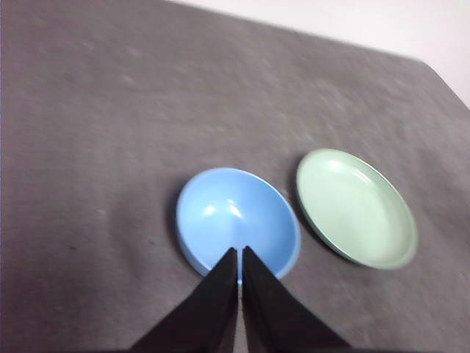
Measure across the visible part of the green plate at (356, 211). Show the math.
True size ≈ 19.9 cm
Edges: (303, 158), (407, 262)
Apparent size = √((407 − 303)² + (262 − 158)²) = 147 px
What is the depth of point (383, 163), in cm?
62.4
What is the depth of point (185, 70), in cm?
55.4
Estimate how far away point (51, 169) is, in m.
0.36
